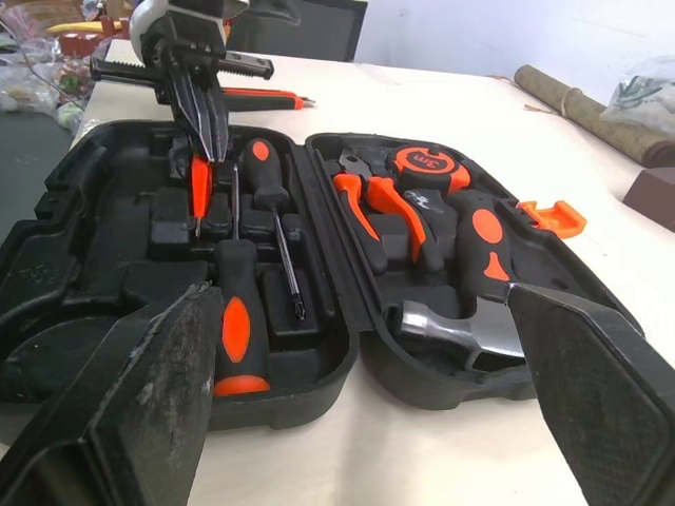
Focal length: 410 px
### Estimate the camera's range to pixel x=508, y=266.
22.1 cm

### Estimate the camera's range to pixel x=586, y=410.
6.9 cm

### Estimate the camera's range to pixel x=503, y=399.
18.0 cm

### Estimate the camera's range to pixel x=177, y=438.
6.9 cm

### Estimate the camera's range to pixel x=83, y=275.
19.1 cm

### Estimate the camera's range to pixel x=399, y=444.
15.6 cm

